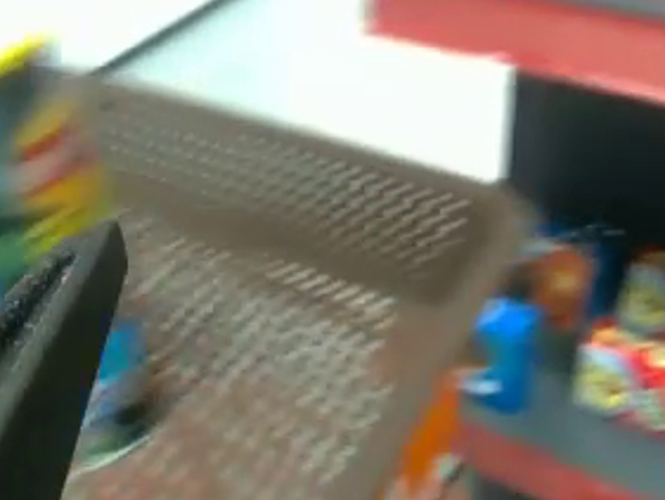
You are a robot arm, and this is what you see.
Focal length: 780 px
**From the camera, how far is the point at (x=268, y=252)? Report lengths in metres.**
Looks like 0.479m.

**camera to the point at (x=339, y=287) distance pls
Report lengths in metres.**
Looks like 0.462m.

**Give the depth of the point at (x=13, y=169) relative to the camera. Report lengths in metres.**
About 0.280m from the camera.

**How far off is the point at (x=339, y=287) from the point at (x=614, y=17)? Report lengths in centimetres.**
Around 21.1cm.

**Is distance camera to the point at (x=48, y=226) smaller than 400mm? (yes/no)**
yes

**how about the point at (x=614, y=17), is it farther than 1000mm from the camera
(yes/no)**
no

